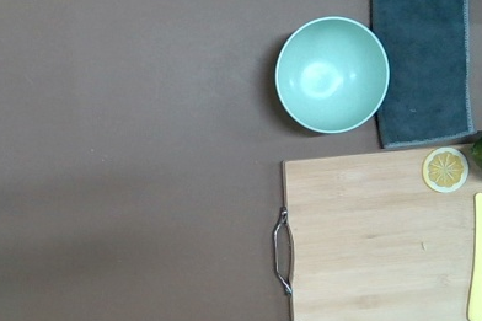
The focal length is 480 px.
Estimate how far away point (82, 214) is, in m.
0.607
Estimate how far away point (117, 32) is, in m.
0.589
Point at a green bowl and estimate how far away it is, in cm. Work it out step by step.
Location: (333, 74)
Opposite edges: (331, 16), (331, 133)
Size in pixels = 133 − 16 = 117 px
Physical size ≈ 13.6 cm
Distance from the camera = focal length × physical size / size in pixels = 480 × 13.6 / 117 = 55.8 cm
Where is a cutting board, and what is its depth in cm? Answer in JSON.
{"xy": [391, 242], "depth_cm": 60.9}
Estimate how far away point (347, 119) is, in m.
0.565
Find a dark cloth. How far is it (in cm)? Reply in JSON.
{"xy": [422, 46], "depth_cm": 59.5}
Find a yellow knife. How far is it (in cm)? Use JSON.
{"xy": [480, 261], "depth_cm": 61.1}
